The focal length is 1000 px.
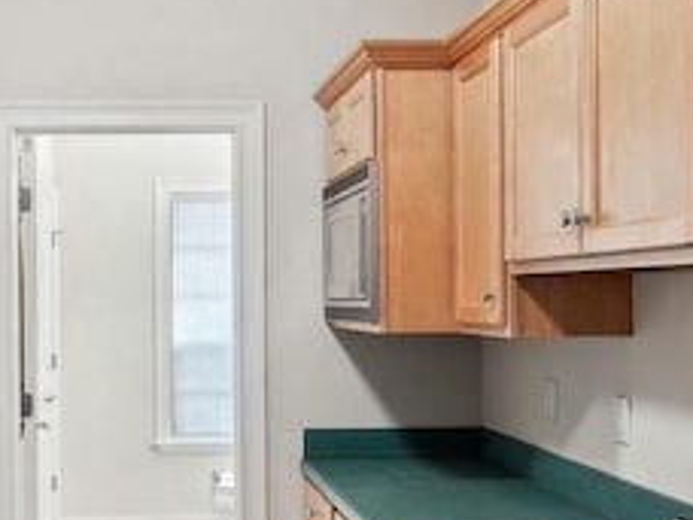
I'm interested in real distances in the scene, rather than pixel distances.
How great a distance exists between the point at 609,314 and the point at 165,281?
11.5 feet

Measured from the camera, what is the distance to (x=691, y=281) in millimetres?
2272

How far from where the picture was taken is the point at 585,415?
273 centimetres

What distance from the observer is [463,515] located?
251 centimetres

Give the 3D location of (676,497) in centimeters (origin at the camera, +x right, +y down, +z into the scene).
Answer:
(69, 51, 231)

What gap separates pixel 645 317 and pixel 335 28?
1.49 metres

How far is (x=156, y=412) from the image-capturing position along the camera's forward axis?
5.57m

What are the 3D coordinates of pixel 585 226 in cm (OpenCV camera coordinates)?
(43, -6, 197)

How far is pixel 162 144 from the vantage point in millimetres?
5575

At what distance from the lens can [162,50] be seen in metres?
3.28

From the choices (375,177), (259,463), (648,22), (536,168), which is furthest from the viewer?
(259,463)

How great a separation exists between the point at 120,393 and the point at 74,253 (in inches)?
33.1

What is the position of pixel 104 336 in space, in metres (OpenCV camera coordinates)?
(-1.38, 0.43, 5.53)

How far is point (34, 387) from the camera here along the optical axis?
374cm

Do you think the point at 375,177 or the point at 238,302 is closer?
the point at 375,177

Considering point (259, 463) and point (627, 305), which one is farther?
point (259, 463)

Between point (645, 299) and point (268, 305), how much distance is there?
128 centimetres

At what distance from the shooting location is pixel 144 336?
559cm

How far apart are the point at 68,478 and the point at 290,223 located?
9.49 ft

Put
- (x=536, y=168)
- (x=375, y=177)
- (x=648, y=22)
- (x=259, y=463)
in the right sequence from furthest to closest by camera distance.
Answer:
(x=259, y=463) > (x=375, y=177) > (x=536, y=168) > (x=648, y=22)

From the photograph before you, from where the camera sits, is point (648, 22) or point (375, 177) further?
point (375, 177)

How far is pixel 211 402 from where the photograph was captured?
565 cm

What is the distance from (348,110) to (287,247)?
545 mm
